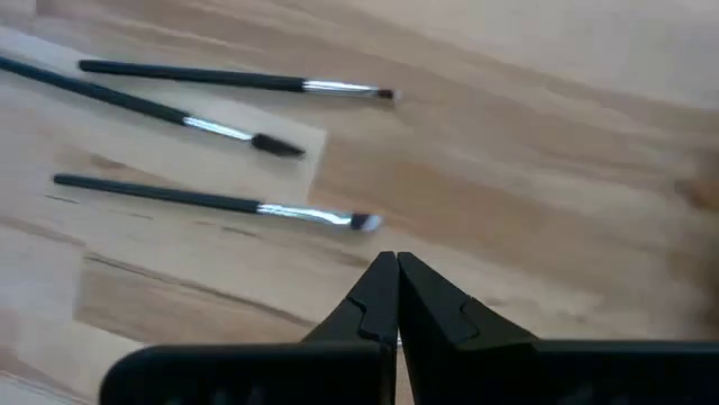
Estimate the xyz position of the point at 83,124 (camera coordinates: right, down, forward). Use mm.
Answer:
(-133, -37, 171)

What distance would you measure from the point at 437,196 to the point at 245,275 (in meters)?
0.10

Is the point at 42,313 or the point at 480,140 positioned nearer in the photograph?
the point at 480,140

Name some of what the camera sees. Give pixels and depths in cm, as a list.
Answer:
- brush (214,201): 17.0 cm

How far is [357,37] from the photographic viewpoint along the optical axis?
155 millimetres

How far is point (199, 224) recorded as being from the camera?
0.17 m

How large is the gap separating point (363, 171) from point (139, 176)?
10.7cm

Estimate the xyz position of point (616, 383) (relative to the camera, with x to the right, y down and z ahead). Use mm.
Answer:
(25, 18, 35)

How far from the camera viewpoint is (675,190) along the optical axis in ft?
0.51

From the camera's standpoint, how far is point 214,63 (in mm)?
161

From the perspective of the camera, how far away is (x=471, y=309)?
70 millimetres

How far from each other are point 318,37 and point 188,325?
0.498 ft

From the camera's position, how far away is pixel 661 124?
15.0 cm

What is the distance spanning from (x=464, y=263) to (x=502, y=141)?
5.7 cm

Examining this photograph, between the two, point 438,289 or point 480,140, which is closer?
point 438,289

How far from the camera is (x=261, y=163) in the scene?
0.17 meters

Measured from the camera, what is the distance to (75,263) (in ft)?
0.60

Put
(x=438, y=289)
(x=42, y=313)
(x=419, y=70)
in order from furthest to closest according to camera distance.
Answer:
(x=42, y=313), (x=419, y=70), (x=438, y=289)
